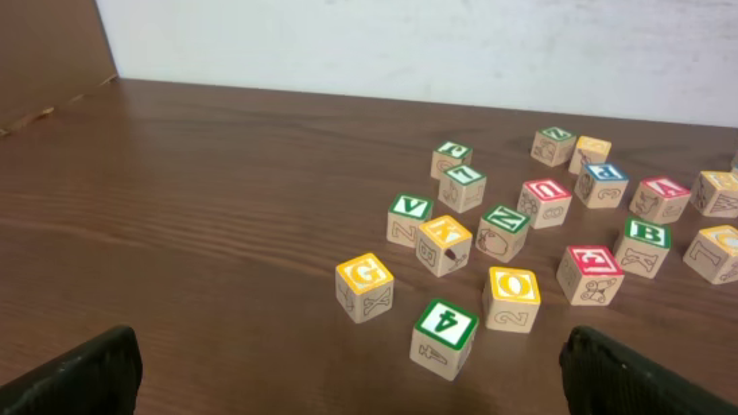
### How far away from the viewer does the spot at pixel [671, 394] sit? A rough figure will do.
7 centimeters.

### What's the depth to the spot at pixel [519, 127]? A rough figure will do.
55 centimeters.

### Tell me if the spot at pixel [318, 349] is nearer to the camera than 40 centimeters. True or false?
True.

### Measured from the camera, is the spot at pixel [397, 217] farther than the spot at pixel [179, 66]? True or false?
False.

### ok so the spot at pixel [730, 357] and the spot at pixel [348, 28], which one is further away from the camera in this shot
The spot at pixel [348, 28].

